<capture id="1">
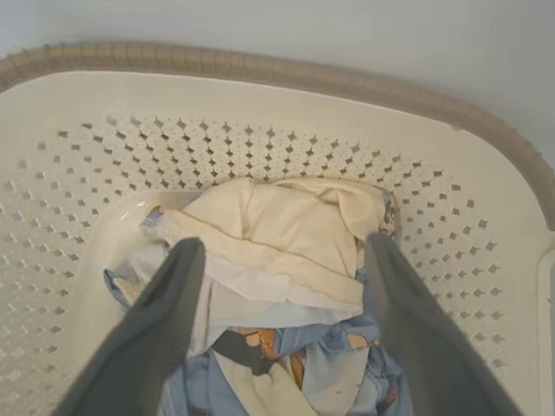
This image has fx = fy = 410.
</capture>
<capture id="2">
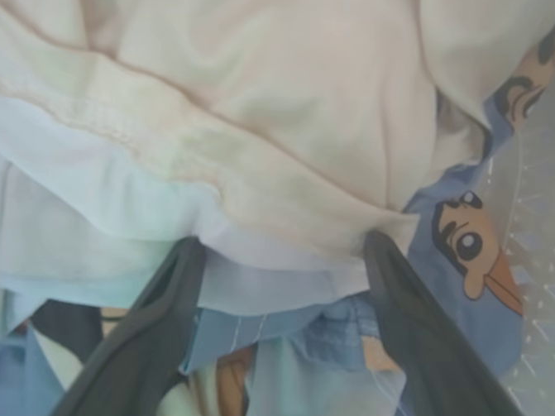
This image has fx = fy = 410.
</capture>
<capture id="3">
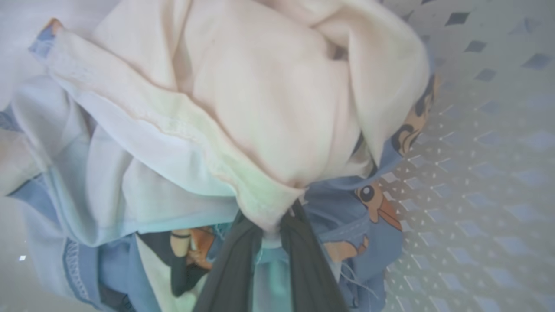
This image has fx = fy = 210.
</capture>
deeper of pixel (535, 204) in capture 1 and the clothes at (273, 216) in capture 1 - The clothes at (273, 216) in capture 1
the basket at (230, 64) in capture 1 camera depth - 175 millimeters
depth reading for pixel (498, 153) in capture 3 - 153 millimeters
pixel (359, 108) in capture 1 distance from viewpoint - 191 millimeters
